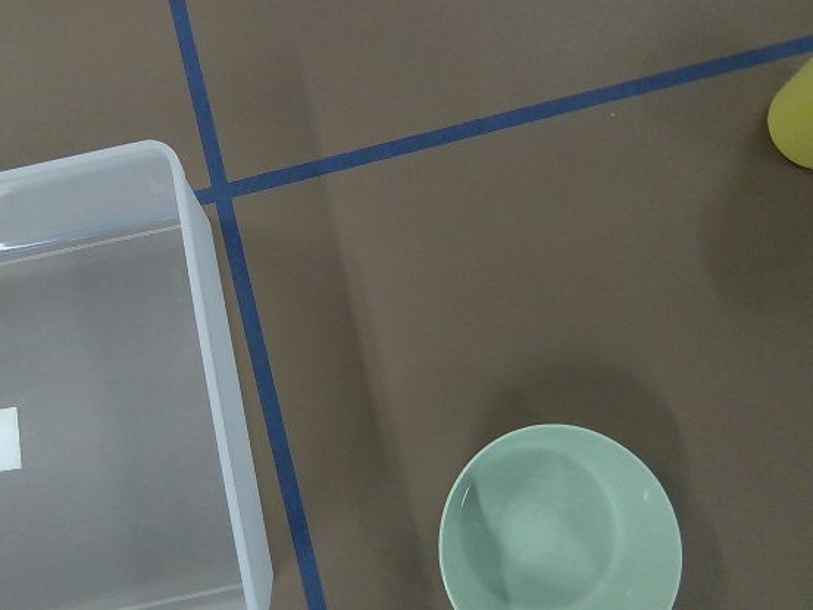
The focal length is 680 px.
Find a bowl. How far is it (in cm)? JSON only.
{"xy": [556, 521], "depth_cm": 37.1}
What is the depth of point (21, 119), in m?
0.42
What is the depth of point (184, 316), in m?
0.40
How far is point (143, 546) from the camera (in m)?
0.38
